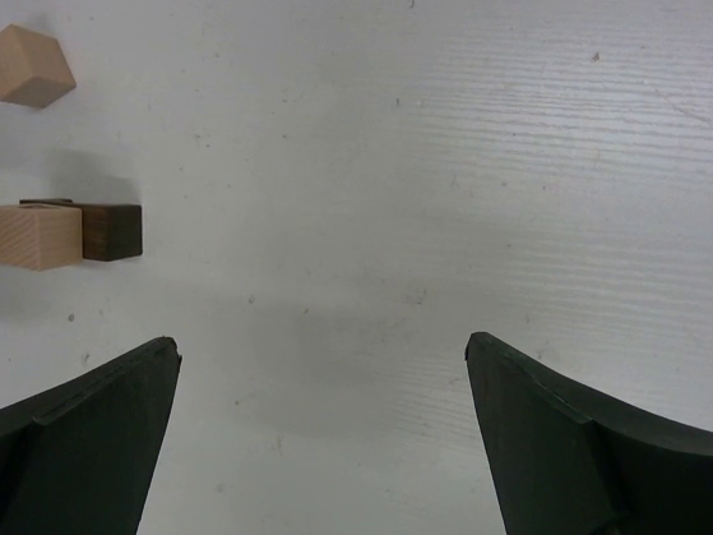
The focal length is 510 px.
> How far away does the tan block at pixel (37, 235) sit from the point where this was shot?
23.7 cm
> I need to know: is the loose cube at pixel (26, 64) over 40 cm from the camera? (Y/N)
N
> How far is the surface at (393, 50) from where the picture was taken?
23.9 cm
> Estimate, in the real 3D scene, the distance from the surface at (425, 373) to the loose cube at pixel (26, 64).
26.3 cm
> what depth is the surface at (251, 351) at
28.3 cm
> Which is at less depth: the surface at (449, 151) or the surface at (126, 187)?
the surface at (449, 151)
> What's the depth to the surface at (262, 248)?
27.2 cm
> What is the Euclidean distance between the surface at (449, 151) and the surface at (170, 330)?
18.8 cm
